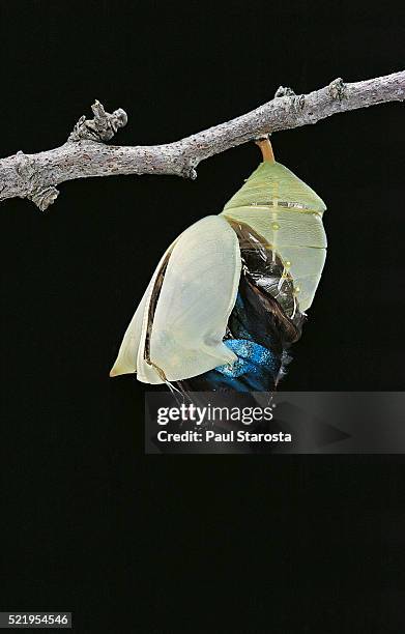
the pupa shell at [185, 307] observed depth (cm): 16.3
